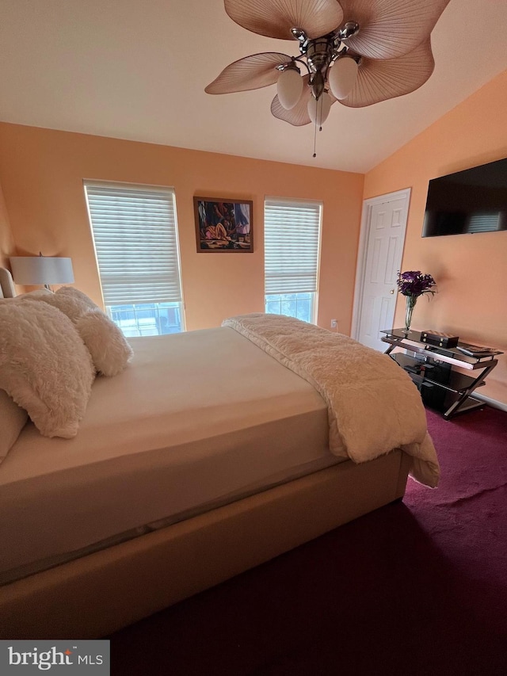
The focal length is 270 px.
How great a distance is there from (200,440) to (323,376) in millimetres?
598

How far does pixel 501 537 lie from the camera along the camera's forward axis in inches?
53.7

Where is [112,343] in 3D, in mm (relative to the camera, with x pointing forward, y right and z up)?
(1415, -736, -29)

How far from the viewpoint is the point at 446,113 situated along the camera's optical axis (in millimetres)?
2637

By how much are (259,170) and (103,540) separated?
348 centimetres

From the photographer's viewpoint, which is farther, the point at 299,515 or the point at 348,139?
the point at 348,139

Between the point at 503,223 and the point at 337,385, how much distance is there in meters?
2.38

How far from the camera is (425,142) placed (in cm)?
287

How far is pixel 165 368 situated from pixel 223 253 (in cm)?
205

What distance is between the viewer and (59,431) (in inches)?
34.6

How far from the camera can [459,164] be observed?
2604 millimetres

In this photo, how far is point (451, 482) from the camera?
5.54 feet

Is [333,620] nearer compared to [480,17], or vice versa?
[333,620]

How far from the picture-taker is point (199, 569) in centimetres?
106

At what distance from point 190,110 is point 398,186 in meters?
2.45

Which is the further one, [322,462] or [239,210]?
[239,210]

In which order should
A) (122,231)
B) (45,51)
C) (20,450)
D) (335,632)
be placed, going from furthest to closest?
(122,231)
(45,51)
(335,632)
(20,450)

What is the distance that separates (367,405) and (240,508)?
2.18 ft

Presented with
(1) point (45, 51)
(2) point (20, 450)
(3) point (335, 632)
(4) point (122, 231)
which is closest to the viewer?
(2) point (20, 450)

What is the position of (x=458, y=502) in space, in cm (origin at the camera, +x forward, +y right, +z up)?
(155, 118, -94)

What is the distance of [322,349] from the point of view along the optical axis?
149 cm

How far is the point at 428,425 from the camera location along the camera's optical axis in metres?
2.24

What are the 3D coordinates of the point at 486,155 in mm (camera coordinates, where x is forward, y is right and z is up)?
(2402, 2072, 1618)
